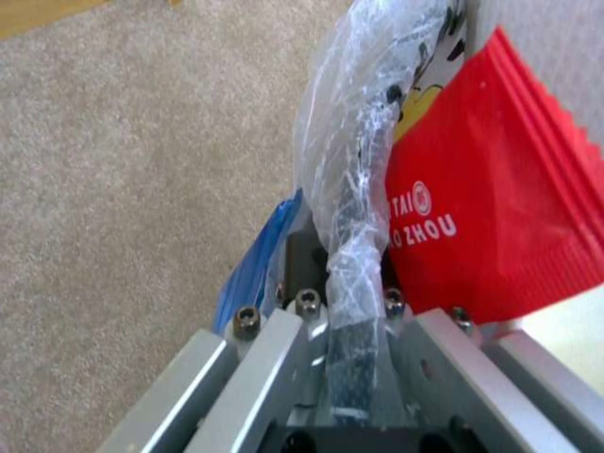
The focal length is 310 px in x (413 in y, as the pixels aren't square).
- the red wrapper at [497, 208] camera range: 7.6 cm
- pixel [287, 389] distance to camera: 8.2 cm
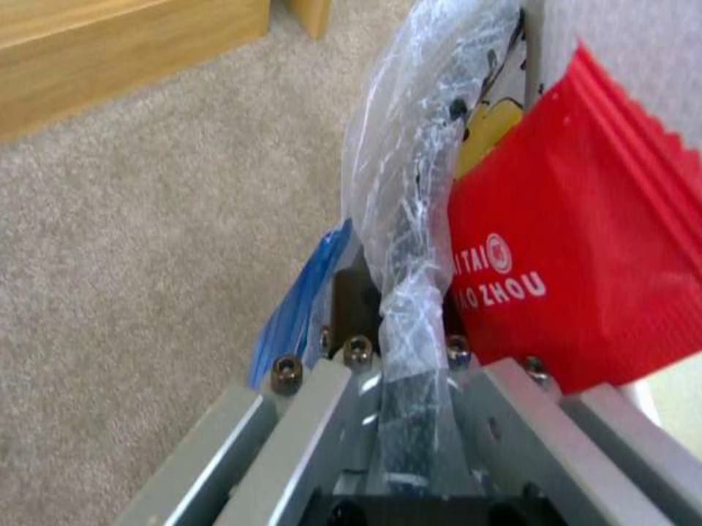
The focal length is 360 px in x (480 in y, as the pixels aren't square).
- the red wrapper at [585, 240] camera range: 7.5 cm
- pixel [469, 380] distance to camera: 9.0 cm
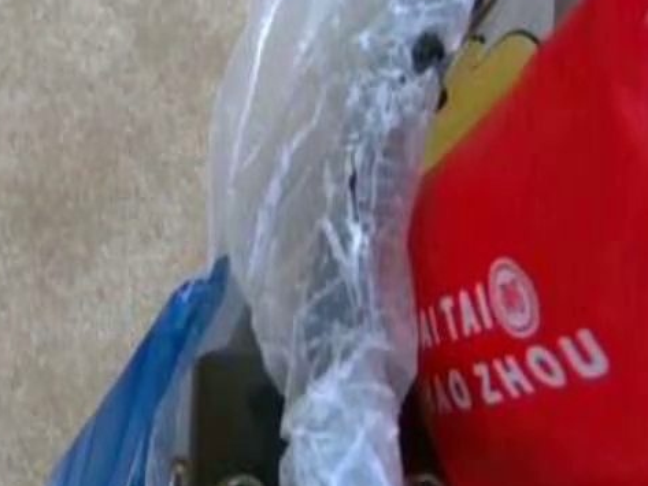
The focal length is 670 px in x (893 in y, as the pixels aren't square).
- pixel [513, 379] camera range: 10.1 cm
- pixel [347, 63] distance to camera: 11.5 cm
